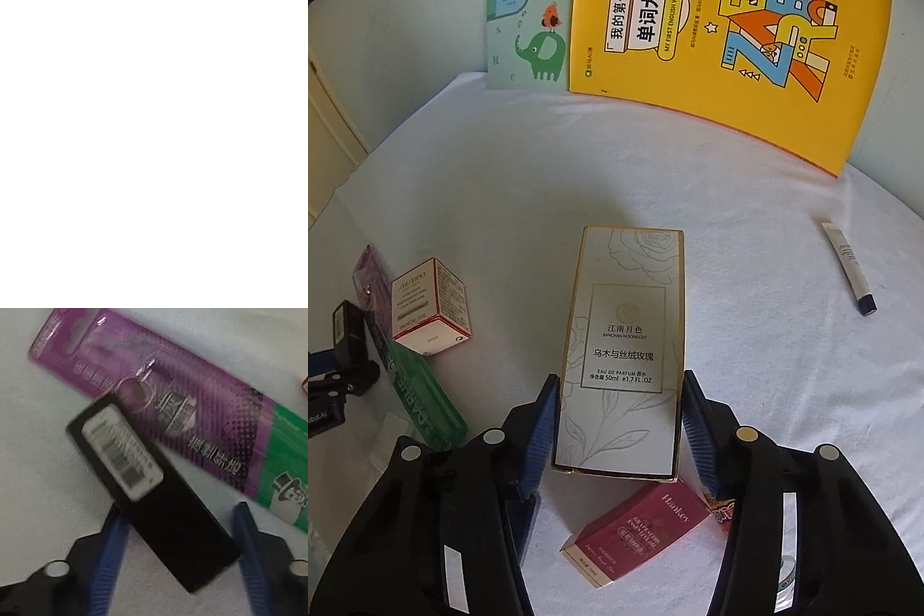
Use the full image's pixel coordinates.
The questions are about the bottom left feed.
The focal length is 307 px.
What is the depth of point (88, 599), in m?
0.07
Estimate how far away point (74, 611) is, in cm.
6.7
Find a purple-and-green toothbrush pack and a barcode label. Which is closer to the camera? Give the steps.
Purple-and-green toothbrush pack: at (227, 439), depth ≈ 13.4 cm
Barcode label: at (122, 451), depth ≈ 10.8 cm
Compare the depths: 10.8 < 13.4
Answer: barcode label
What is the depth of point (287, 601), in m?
0.07
